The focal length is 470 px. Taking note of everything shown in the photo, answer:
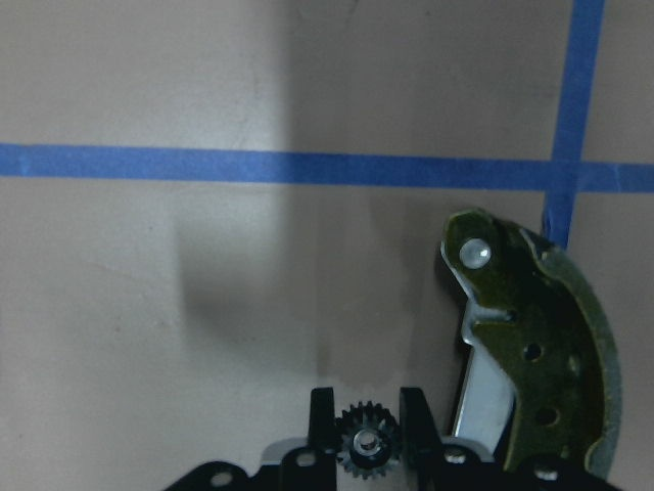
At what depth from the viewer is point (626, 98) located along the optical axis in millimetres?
151

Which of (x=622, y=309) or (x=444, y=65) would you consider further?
(x=622, y=309)

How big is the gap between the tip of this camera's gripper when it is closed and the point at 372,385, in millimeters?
16

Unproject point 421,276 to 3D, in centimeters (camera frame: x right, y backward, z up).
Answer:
(3.2, -16.3, -1.0)

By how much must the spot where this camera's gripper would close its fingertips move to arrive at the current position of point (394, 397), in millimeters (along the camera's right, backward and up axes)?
(12, -16, 2)

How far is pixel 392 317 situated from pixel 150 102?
105 millimetres

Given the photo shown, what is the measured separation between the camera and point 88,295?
0.518ft

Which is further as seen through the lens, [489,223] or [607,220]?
[607,220]

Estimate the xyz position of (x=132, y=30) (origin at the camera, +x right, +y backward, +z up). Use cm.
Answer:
(-5.7, -13.7, 6.3)

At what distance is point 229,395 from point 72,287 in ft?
0.21

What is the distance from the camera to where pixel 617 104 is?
15.2 cm

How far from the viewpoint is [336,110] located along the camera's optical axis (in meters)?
0.15

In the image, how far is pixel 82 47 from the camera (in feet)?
0.45

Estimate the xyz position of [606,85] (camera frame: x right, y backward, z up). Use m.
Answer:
(0.088, -0.150, 0.051)

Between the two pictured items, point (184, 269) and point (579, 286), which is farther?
point (184, 269)

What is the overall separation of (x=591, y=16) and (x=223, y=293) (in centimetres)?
14.5

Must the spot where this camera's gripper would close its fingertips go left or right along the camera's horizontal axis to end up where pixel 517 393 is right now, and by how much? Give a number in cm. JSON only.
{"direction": "right", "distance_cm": 5.1}

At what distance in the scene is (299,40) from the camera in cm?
14.0

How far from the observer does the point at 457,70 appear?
146 millimetres

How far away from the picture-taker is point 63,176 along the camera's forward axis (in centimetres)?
14.7

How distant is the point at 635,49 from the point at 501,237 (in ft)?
0.24

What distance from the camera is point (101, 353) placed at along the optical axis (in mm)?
164

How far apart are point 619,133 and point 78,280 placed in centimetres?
18.4

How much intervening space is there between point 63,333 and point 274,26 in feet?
0.40

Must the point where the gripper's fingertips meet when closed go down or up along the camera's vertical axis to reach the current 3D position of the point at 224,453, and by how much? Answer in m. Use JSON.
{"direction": "down", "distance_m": 0.020}
